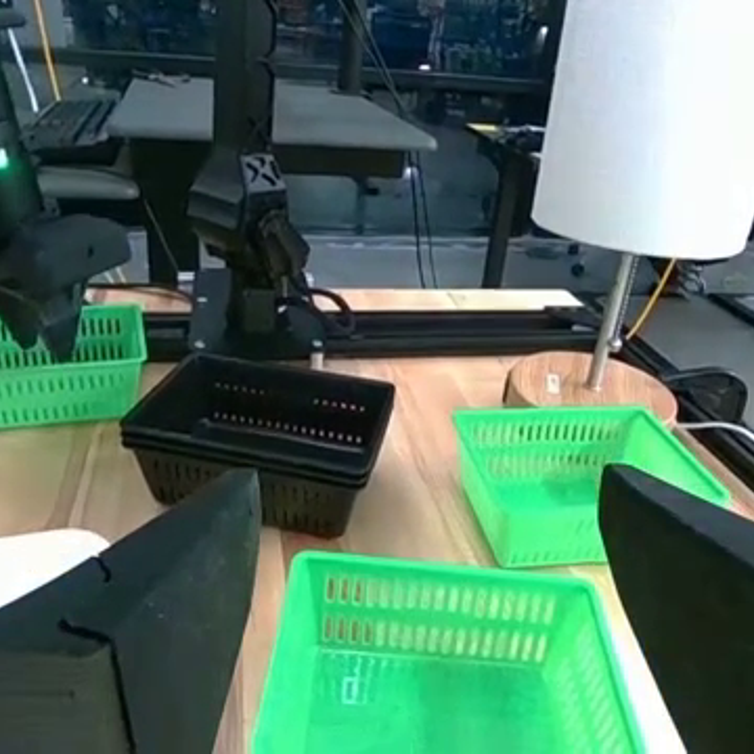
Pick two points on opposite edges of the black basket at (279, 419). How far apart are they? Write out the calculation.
Actual size ≈ 15.5 cm
Edges: (128, 414), (374, 463)
Size in pixels = √((374 - 128)² + (463 - 414)²) = 251 px
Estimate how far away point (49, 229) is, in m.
0.390
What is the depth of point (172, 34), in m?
3.174
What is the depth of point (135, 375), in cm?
51.7
